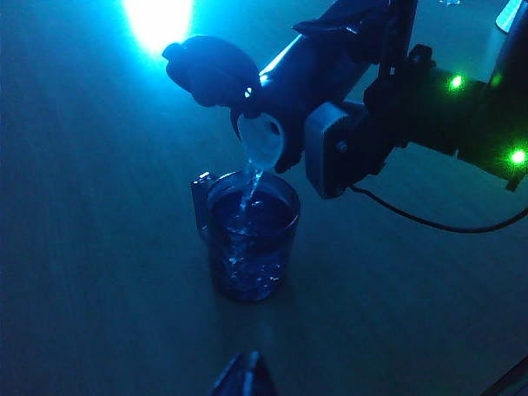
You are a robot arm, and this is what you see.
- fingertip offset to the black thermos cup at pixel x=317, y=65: right 3.0 centimetres / up 3.1 centimetres / forward 23.9 centimetres
